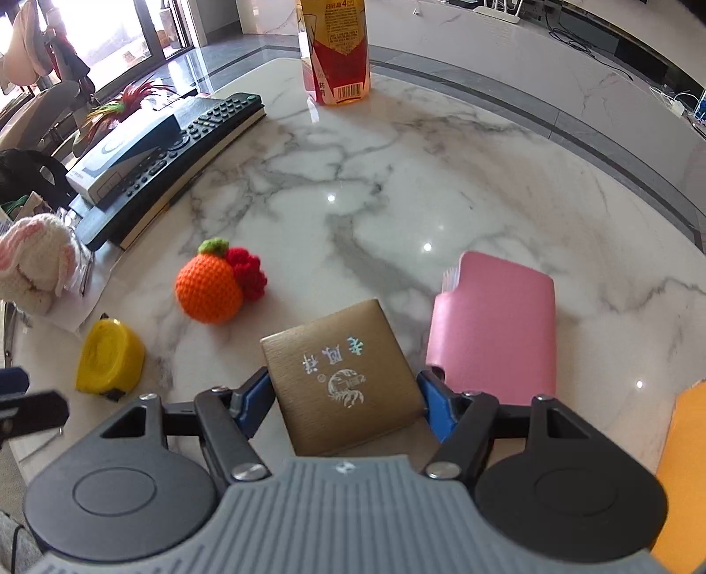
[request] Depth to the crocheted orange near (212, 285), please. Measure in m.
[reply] 0.166 m
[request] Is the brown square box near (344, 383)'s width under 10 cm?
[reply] Yes
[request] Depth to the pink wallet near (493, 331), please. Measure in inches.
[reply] 6.3 in
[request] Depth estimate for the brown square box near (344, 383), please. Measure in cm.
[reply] 11.6 cm
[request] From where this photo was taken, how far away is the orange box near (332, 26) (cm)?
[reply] 22.4 cm
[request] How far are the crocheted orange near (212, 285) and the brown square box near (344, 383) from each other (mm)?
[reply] 95 mm
